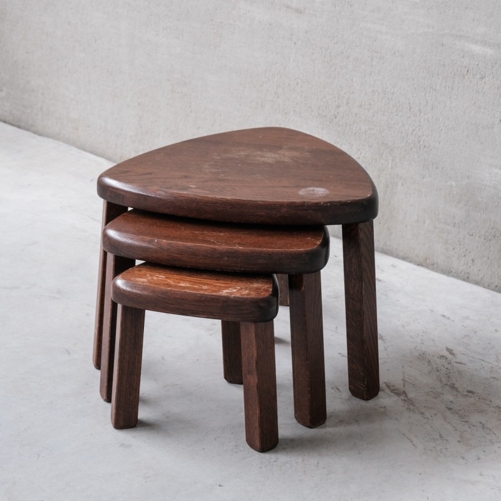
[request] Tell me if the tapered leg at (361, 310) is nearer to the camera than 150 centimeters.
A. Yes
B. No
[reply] B
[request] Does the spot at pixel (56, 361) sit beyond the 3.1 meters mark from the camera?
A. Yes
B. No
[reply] B
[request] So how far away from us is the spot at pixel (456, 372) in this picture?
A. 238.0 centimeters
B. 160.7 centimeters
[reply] A
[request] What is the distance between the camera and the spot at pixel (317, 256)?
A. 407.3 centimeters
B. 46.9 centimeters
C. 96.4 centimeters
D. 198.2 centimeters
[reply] D
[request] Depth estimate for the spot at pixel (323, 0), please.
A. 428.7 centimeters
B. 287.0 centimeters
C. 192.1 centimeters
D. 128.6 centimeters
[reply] B
